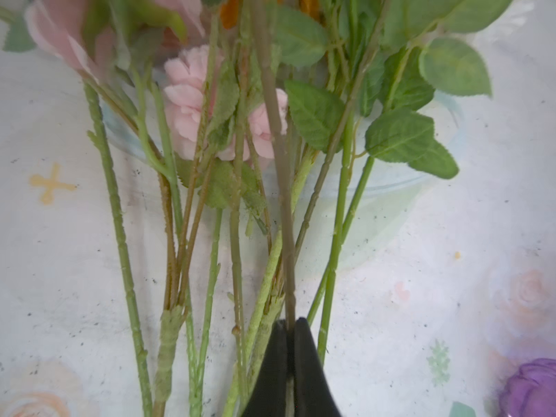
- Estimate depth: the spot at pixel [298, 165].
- It's 15.7 centimetres away.
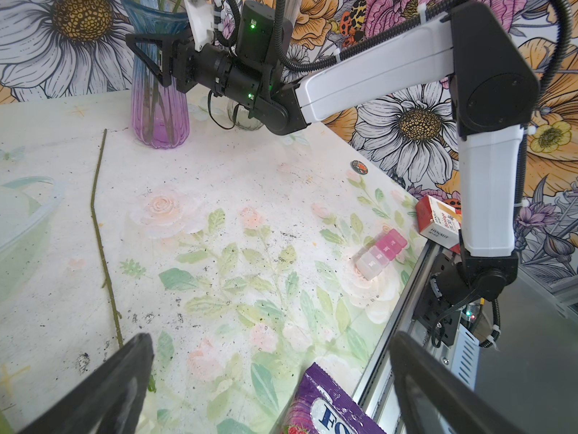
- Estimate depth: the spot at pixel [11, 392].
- It's 21.6 centimetres away.
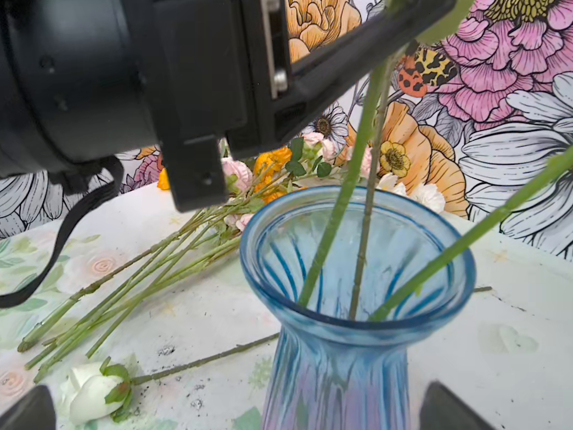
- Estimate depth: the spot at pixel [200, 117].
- It's 7.8 centimetres away.
